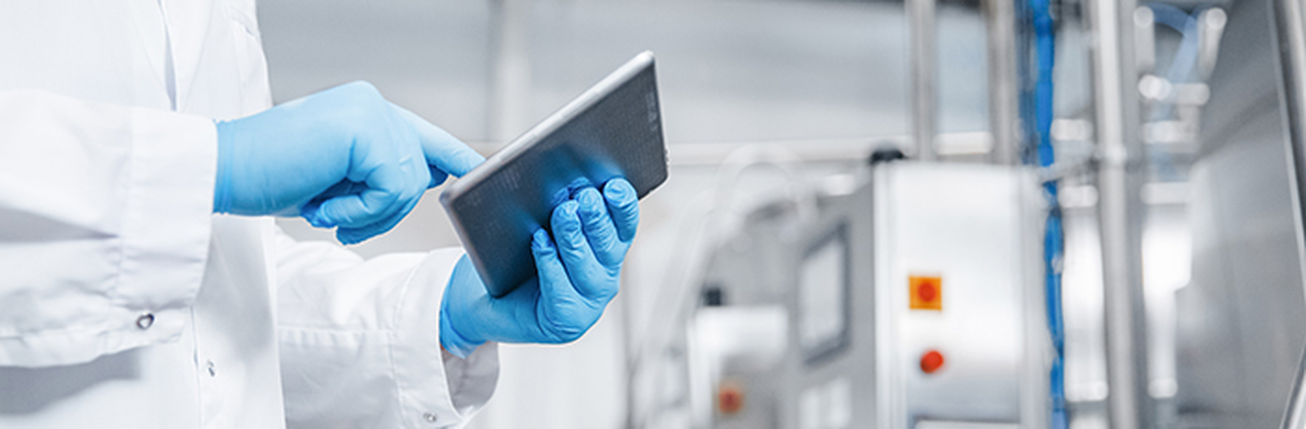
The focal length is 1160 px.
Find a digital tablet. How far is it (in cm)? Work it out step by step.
Pixel: (558, 170)
Endpoints: (465, 247), (655, 88)
Apparent size = sqrt((655 - 465)^2 + (247 - 88)^2) = 248 px
Actual size ≈ 17.5 cm
Distance from the camera = focal length * actual size / apparent size = 1160 * 17.5 / 248 = 81.9 cm
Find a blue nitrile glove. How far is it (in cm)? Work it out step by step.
Pixel: (334, 161)
Endpoints: (219, 166), (484, 157)
Apparent size = sqrt((484 - 219)^2 + (166 - 157)^2) = 265 px
Actual size ≈ 17.5 cm
Distance from the camera = focal length * actual size / apparent size = 1160 * 17.5 / 265 = 76.6 cm
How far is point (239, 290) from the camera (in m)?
0.908
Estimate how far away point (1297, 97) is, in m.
0.984
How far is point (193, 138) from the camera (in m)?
0.707
